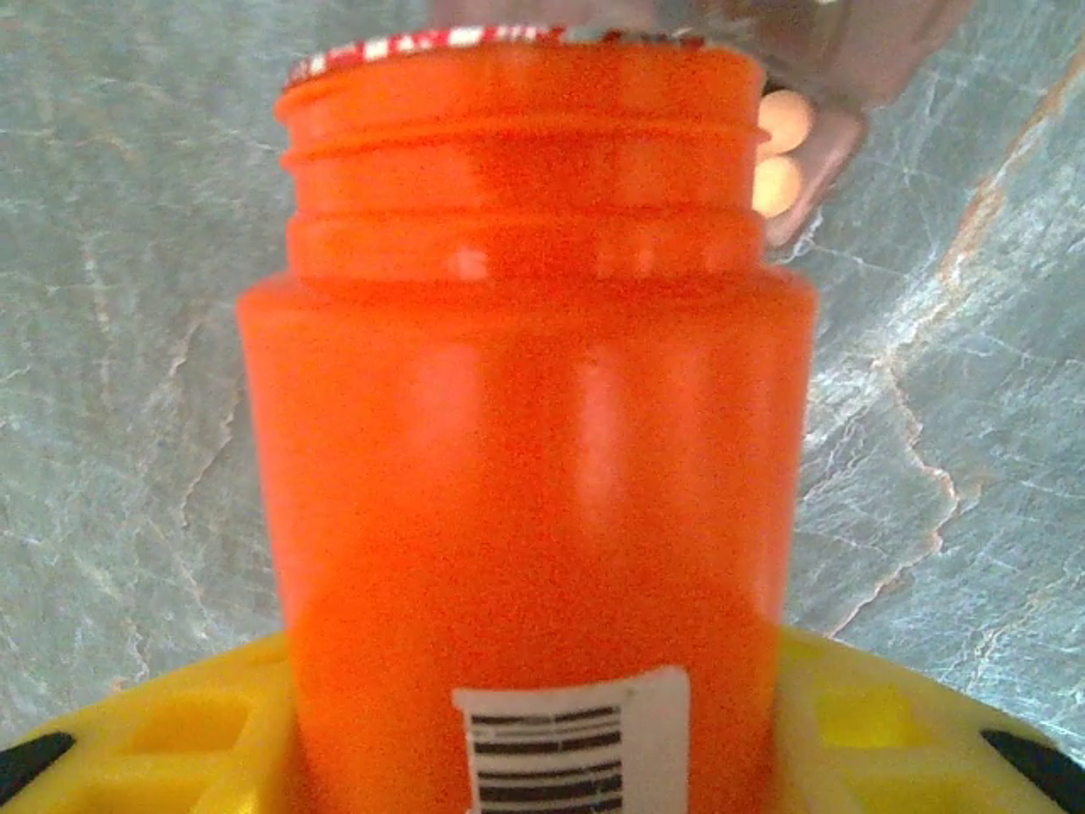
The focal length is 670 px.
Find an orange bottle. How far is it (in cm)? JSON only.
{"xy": [529, 348], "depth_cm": 4.6}
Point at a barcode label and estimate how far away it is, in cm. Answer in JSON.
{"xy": [600, 747], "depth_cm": 5.6}
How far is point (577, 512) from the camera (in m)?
0.05
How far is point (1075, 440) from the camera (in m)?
0.15
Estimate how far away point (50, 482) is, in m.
0.24
